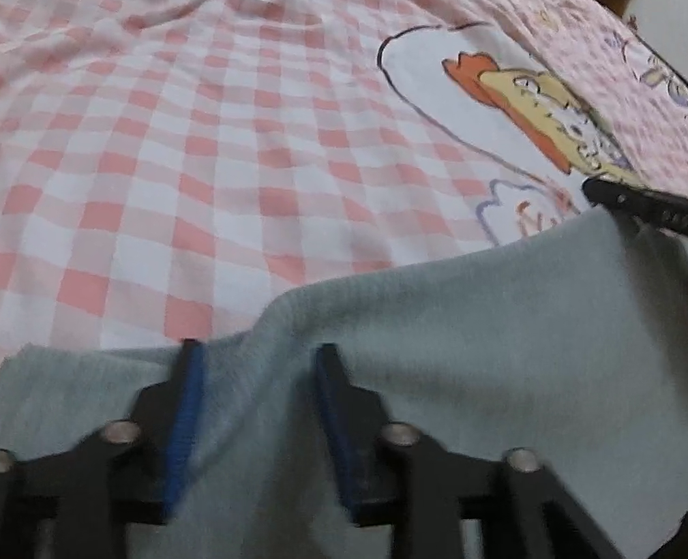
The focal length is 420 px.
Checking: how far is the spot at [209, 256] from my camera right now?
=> approximately 14.5 centimeters
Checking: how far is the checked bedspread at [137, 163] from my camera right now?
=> approximately 16.3 centimeters
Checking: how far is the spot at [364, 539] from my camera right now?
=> approximately 10.6 centimeters
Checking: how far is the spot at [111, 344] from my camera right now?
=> approximately 11.2 centimeters
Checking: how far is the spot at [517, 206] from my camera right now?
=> approximately 22.7 centimeters
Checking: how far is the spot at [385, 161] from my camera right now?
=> approximately 22.2 centimeters
